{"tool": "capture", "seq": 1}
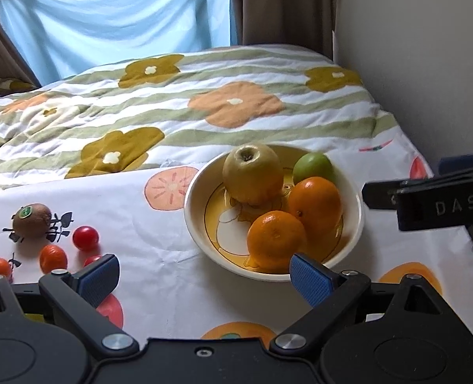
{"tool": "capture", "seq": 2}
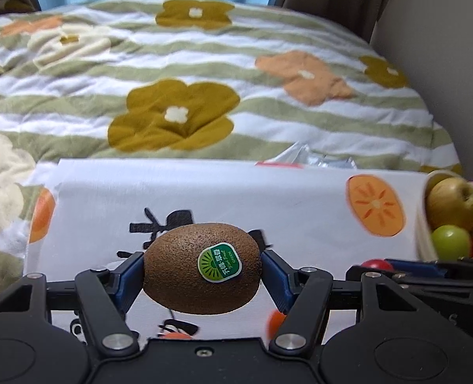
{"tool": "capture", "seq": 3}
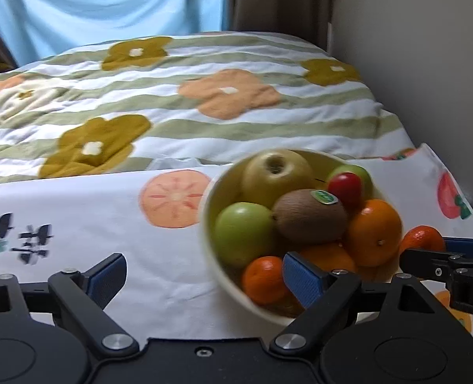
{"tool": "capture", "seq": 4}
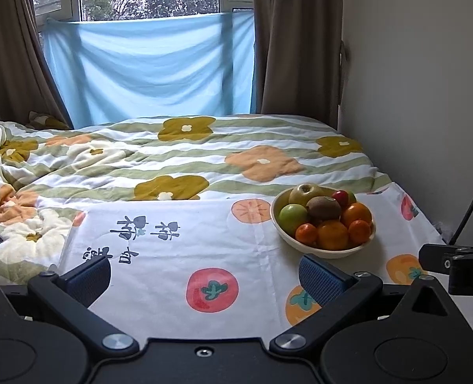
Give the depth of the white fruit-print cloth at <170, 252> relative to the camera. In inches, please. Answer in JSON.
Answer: {"result_in": 18.8}
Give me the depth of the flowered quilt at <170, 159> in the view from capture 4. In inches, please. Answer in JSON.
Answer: {"result_in": 46.1}
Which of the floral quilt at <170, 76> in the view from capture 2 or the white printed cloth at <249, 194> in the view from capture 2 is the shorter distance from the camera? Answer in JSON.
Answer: {"result": "white printed cloth"}
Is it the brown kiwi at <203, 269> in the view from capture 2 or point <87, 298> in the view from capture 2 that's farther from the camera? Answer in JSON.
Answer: {"result": "brown kiwi at <203, 269> in the view from capture 2"}
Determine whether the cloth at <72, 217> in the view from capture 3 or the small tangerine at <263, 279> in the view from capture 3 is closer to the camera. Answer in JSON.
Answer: {"result": "small tangerine"}
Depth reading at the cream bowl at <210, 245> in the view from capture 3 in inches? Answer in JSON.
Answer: {"result_in": 9.5}
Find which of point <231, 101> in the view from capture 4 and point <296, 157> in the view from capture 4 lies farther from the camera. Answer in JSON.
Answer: {"result": "point <231, 101> in the view from capture 4"}
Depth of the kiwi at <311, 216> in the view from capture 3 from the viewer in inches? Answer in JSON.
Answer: {"result_in": 8.5}
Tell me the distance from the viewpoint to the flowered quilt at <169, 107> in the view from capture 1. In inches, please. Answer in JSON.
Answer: {"result_in": 35.4}
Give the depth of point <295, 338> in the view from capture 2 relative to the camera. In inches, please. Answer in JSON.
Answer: {"result_in": 2.5}
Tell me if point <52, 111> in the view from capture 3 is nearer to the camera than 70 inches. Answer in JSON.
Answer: {"result": true}
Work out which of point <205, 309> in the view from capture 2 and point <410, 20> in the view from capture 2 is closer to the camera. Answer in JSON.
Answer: {"result": "point <205, 309> in the view from capture 2"}
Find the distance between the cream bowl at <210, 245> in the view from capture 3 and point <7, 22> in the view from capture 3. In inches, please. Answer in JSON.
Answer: {"result_in": 67.1}
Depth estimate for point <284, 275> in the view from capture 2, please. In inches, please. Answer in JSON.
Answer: {"result_in": 4.3}
